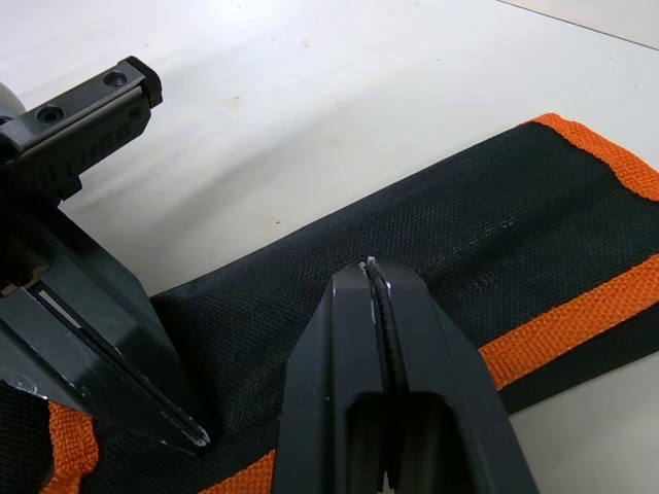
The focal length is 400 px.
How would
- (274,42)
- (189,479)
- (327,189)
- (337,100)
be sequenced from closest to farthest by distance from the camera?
(189,479)
(327,189)
(337,100)
(274,42)

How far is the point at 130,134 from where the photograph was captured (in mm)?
124

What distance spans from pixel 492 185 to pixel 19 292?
0.130 metres

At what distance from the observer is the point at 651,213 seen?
0.110 metres

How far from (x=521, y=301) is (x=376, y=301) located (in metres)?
0.047

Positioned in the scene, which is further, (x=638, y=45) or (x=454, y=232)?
(x=638, y=45)

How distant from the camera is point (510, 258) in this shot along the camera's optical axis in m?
0.109

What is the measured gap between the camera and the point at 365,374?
2.30 inches

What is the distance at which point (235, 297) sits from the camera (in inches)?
4.38

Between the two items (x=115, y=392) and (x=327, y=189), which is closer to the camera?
(x=115, y=392)

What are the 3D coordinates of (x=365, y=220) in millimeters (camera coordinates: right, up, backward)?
(11, 7, -126)

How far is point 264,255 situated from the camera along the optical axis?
12.3cm

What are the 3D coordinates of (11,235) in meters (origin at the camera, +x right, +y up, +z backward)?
(-0.079, 0.002, -0.099)

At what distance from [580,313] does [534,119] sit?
75mm

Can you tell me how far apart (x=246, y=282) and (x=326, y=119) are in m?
0.088

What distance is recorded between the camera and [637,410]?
8.6 cm

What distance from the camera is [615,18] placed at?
0.187m

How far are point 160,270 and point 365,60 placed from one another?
0.452 ft

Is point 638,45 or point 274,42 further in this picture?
point 274,42

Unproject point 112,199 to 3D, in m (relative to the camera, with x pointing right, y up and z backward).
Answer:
(-0.087, 0.018, -0.160)

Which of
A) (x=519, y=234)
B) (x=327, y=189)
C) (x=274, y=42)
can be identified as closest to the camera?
(x=519, y=234)

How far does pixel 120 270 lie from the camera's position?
0.345 ft

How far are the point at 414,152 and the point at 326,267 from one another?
62 millimetres
